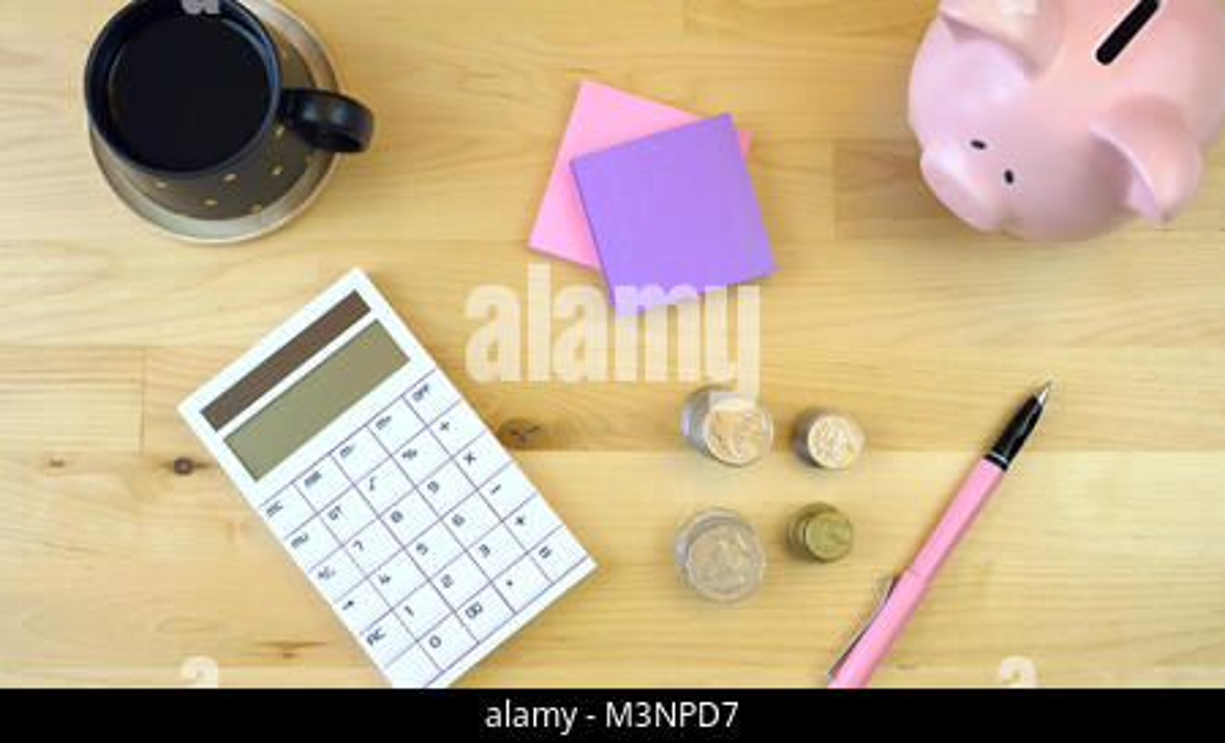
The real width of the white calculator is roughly 9.3 centimeters.
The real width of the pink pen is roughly 1.0 centimeters.
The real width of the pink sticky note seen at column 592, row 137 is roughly 7.5 centimeters.
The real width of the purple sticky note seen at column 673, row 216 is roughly 7.2 centimeters.
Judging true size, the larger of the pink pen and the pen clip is the pink pen.
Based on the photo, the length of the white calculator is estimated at 15.6 centimeters.
